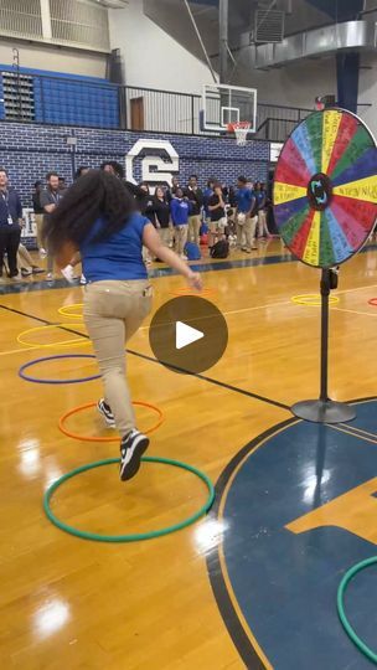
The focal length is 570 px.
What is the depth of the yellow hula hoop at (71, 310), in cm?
694.1
